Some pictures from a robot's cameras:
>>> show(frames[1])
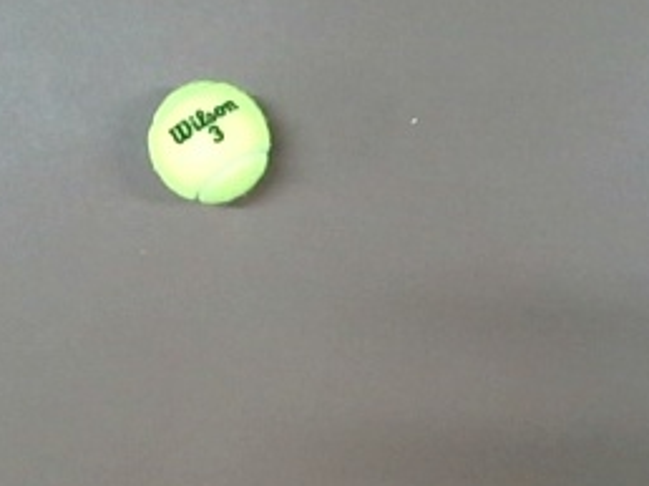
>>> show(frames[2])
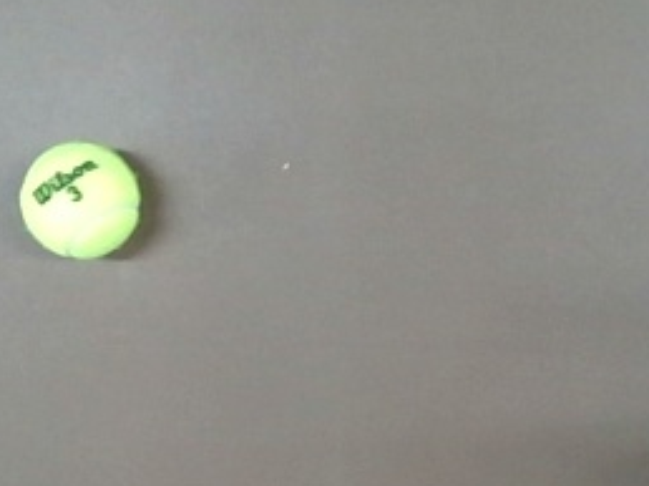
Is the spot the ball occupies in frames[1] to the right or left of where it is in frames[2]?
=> Right
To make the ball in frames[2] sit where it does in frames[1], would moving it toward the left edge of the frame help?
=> No
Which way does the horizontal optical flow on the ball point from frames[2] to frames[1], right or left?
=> Right
